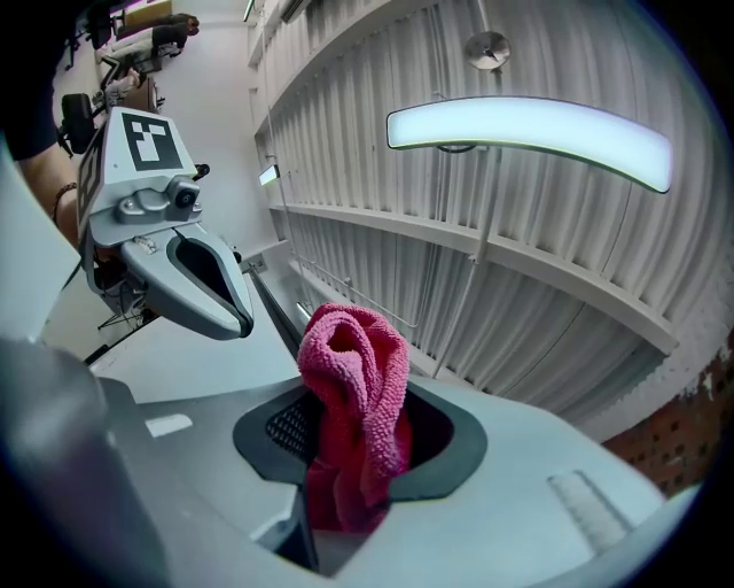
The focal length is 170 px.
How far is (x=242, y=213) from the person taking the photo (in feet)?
9.205

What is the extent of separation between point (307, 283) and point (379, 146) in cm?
258.1

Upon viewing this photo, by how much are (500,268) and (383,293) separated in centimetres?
120.6

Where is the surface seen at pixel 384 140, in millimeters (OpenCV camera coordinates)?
(151, -1105, 1058)

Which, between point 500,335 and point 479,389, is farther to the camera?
point 479,389

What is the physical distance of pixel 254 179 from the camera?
271.5cm

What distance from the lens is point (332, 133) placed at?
1373mm

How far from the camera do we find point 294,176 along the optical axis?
2.288m

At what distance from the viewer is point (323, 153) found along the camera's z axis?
1602 millimetres

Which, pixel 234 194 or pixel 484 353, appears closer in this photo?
pixel 484 353

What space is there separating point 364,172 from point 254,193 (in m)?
2.728

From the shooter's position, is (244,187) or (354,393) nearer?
(354,393)

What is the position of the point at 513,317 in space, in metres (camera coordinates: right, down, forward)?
(0.981, 0.183, 0.939)

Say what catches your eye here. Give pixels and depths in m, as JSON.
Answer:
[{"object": "cloth", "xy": [356, 391], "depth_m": 0.067}]

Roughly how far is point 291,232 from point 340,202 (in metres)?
1.671

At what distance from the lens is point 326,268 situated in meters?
2.789

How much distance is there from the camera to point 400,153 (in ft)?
3.381

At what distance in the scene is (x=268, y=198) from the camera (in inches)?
120.53
